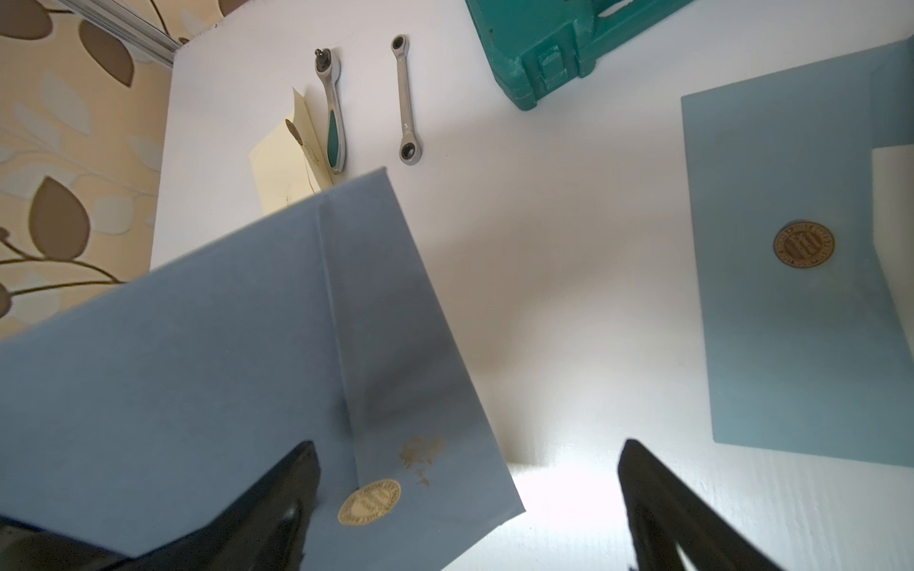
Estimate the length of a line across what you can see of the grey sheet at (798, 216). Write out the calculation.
Physical size ≈ 22.4 cm
Edge pixels: (798, 68), (798, 452)
Size in pixels = 452 - 68 = 384 px
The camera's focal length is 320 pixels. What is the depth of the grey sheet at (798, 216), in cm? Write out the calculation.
Depth = focal length · physical size / size in pixels = 320 · 22.4 / 384 = 18.7 cm
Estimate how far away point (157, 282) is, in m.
0.071
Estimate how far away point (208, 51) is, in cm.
55.4
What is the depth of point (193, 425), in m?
0.086
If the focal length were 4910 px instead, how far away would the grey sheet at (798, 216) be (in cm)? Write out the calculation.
Depth = focal length · physical size / size in pixels = 4910 · 22.4 / 384 = 286.4 cm
